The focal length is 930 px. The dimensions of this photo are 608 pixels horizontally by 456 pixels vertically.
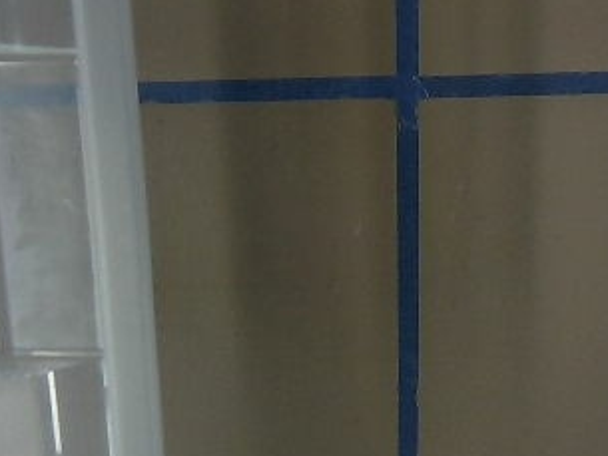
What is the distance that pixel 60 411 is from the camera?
1.471 ft

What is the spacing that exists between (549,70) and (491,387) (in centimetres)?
15.0

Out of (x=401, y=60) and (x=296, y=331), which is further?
(x=296, y=331)

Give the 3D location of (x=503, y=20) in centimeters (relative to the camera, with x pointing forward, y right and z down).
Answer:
(39.7, 8.6, -8.9)

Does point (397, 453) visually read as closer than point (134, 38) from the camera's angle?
No

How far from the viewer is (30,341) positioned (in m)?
0.44

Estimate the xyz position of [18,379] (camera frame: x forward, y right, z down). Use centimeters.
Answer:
(44.5, -13.5, 7.2)

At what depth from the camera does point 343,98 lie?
408 millimetres

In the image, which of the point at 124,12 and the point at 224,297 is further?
the point at 224,297

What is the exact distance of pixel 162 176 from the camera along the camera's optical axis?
1.378 feet

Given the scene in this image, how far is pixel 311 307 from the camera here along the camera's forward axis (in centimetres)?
43.1

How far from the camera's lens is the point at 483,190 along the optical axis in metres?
0.41

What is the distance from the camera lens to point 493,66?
0.40m

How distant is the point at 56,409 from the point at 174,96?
161 mm

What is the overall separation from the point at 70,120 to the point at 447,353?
20.2 centimetres

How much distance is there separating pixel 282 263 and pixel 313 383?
0.199 ft

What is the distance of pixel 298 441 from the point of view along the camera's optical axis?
447 millimetres

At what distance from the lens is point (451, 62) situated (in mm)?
402

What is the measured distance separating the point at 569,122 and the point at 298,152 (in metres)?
0.12

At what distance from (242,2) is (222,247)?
109mm

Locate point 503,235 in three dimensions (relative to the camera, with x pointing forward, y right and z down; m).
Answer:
(0.419, 0.091, 0.004)
